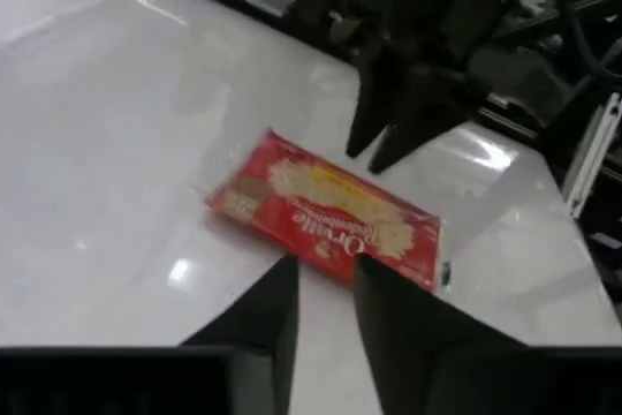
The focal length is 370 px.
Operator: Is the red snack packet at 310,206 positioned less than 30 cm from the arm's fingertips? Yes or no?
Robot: Yes.
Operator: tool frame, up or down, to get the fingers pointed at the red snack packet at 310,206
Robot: Down.
